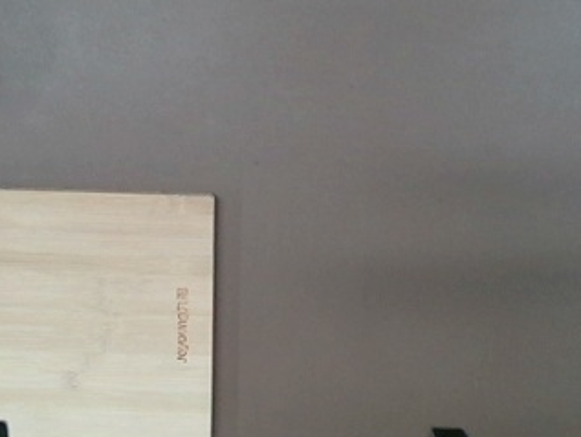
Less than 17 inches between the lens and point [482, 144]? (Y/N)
N

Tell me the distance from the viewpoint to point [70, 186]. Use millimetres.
630 millimetres

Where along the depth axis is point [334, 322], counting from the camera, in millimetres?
656 millimetres

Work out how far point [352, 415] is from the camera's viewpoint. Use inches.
26.5 inches

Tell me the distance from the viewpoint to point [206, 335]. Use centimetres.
64.4 centimetres

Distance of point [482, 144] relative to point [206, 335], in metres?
0.300 metres

